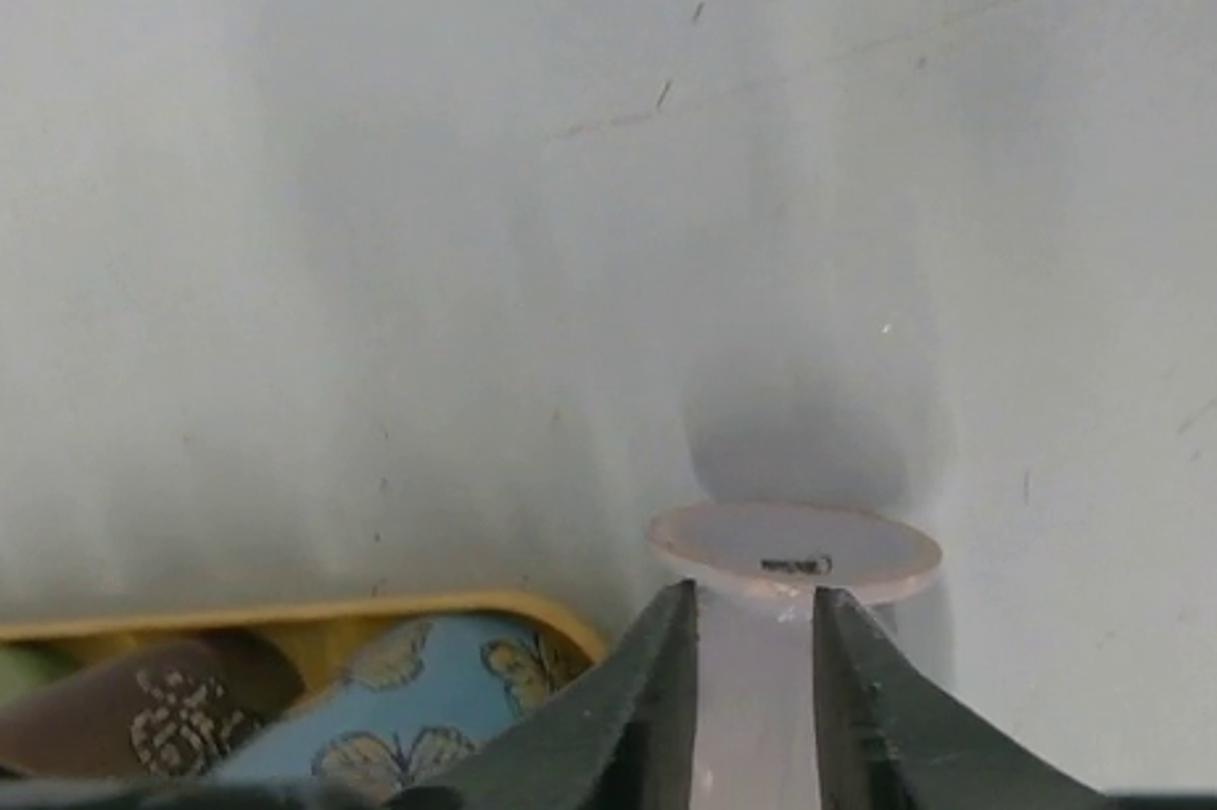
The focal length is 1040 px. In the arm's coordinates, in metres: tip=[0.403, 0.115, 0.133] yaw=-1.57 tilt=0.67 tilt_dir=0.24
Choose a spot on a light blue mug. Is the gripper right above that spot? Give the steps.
Light blue mug: at (442, 684)
Going straight down, the gripper lands at: (843, 448)
Error right in the picture: about -0.088 m
Error up in the picture: about -0.050 m
Picture right, in the arm's axes = (cos(yaw), sin(yaw)) = (cos(-1.57), sin(-1.57)) = (0.001, -1.000)
Picture up, in the arm's axes = (-sin(yaw), cos(yaw)) = (1.000, 0.001)
Move = error right * picture right + error up * picture up = -0.088 * (0.001, -1.000) + (-0.050) * (1.000, 0.001) = (-0.050, 0.088) m
New position = tip + move = (0.403, 0.115) + (-0.050, 0.088) = (0.353, 0.203) m
Distance to move = sqrt((-0.050)^2 + 0.088^2) = 0.101 m
Lined up (within 0.02 m)? 0.101 >= 0.02, so no
